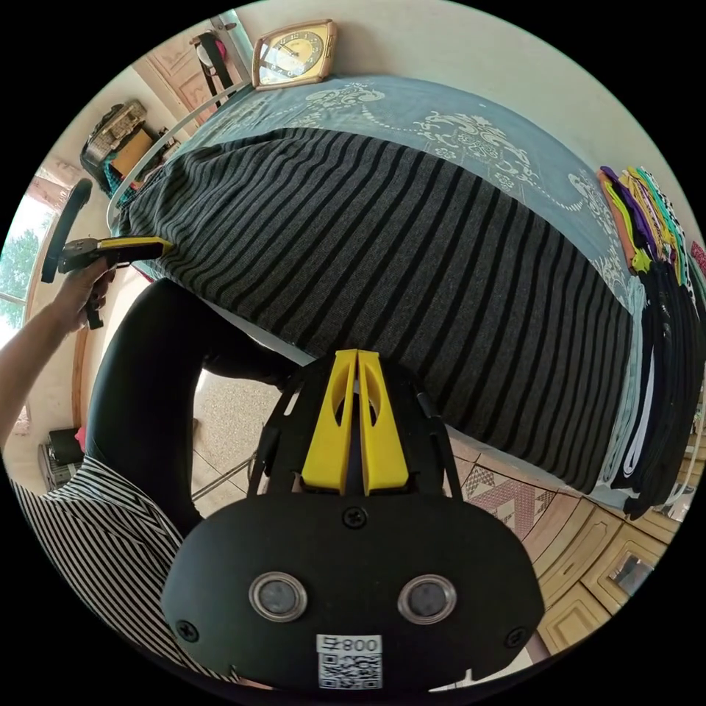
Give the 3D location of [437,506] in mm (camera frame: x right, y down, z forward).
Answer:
(22, 40, 46)

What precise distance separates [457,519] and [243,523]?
0.057 meters

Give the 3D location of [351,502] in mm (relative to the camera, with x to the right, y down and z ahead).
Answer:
(-2, 38, 48)

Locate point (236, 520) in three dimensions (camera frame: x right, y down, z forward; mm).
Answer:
(-32, 43, 40)

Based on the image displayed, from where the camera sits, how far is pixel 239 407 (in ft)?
2.897

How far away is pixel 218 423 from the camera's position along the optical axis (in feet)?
2.903

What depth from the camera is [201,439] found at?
88.4 centimetres

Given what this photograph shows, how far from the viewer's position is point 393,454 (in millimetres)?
67

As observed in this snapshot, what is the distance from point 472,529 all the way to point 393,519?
0.88 inches

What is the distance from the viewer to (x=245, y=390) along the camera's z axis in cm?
88.7

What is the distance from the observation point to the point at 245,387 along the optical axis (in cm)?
88.8

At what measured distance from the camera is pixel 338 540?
0.039 metres

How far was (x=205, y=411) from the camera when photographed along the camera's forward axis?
35.23 inches

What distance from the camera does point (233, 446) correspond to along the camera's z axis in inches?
34.28
